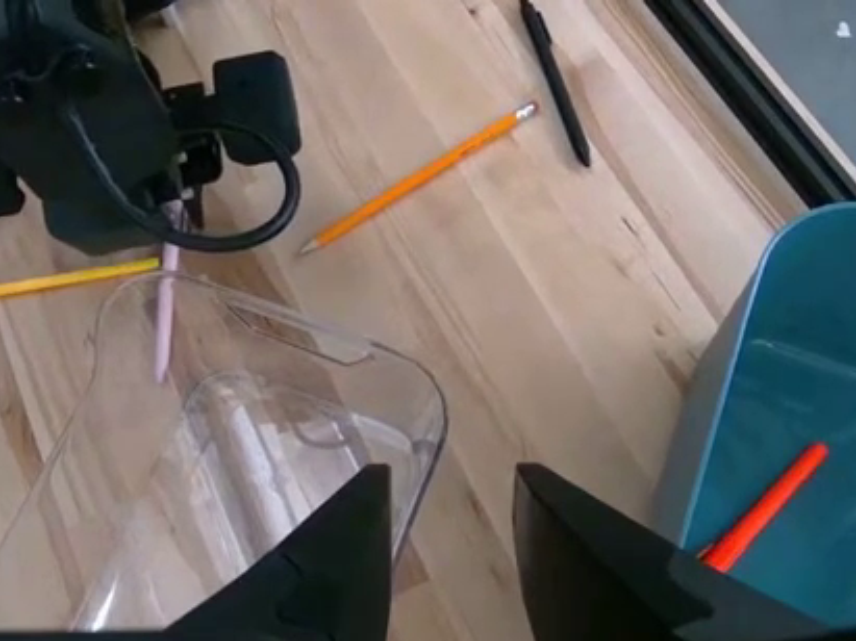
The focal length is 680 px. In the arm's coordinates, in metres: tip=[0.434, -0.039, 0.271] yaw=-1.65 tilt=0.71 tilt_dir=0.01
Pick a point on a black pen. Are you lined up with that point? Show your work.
Black pen: at (565, 111)
Spot straight below the gripper: (452, 583)
Gap right in the picture ≈ 0.083 m
Gap up in the picture ≈ 0.306 m
Picture right, in the arm's axes = (cos(yaw), sin(yaw)) = (cos(-1.65), sin(-1.65)) = (-0.079, -0.997)
Picture up, in the arm's axes = (-sin(yaw), cos(yaw)) = (0.997, -0.079)
Move = gap right * picture right + gap up * picture up = 0.083 * (-0.079, -0.997) + 0.306 * (0.997, -0.079) = (0.299, -0.107) m
Target = tip + move = (0.434, -0.039) + (0.299, -0.107) = (0.733, -0.146) m
Distance to move = sqrt(0.299^2 + (-0.107)^2) = 0.318 m
Lined up (within 0.02 m)? 0.318 >= 0.02, so no
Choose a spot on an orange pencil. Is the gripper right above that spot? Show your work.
Orange pencil: at (505, 123)
Spot straight below the gripper: (452, 583)
Gap right in the picture ≈ 0.043 m
Gap up in the picture ≈ 0.297 m
Picture right, in the arm's axes = (cos(yaw), sin(yaw)) = (cos(-1.65), sin(-1.65)) = (-0.079, -0.997)
Picture up, in the arm's axes = (-sin(yaw), cos(yaw)) = (0.997, -0.079)
Move = gap right * picture right + gap up * picture up = 0.043 * (-0.079, -0.997) + 0.297 * (0.997, -0.079) = (0.293, -0.066) m
Target = tip + move = (0.434, -0.039) + (0.293, -0.066) = (0.727, -0.105) m
Distance to move = sqrt(0.293^2 + (-0.066)^2) = 0.300 m
Lined up (within 0.02 m)? 0.300 >= 0.02, so no
